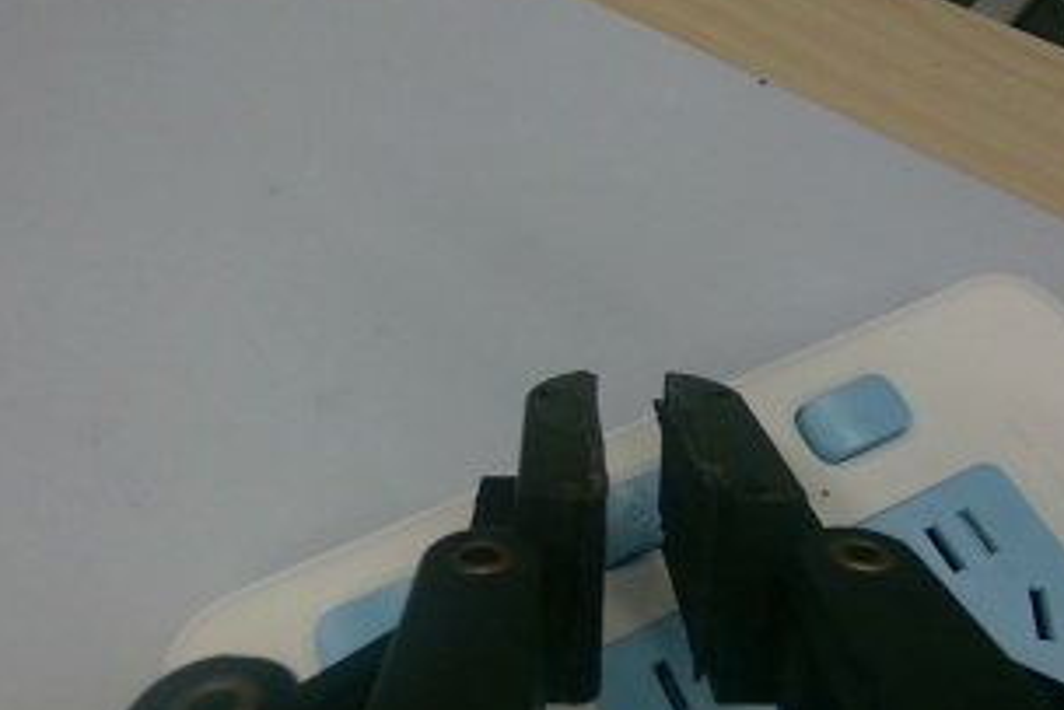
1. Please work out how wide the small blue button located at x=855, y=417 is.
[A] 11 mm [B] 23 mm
A
